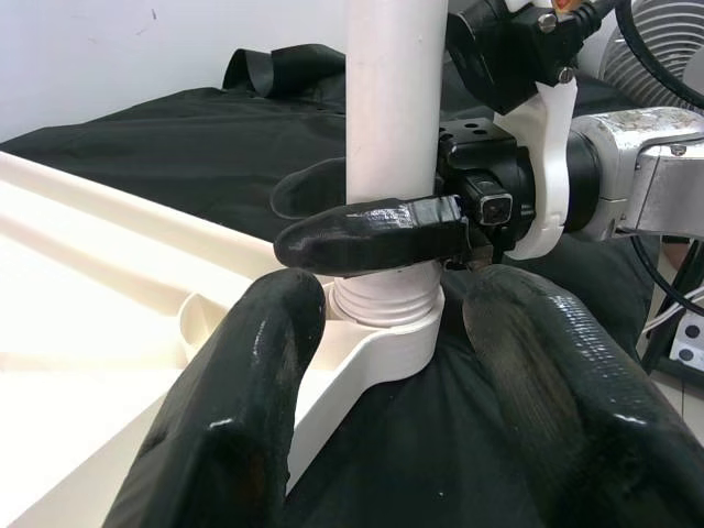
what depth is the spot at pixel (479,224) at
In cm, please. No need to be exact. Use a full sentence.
The range from the camera to the spot at pixel (479,224) is 17 cm.

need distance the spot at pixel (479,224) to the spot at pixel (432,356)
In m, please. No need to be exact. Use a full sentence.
The vector from the spot at pixel (479,224) to the spot at pixel (432,356) has a length of 0.10 m.

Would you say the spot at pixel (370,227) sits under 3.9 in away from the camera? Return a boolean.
false

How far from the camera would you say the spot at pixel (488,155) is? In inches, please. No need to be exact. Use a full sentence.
The camera sees the spot at pixel (488,155) at a depth of 7 in.

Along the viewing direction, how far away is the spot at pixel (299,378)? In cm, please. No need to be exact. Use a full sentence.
From the lens, the spot at pixel (299,378) is about 8 cm away.

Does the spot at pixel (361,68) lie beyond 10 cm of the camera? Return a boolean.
true

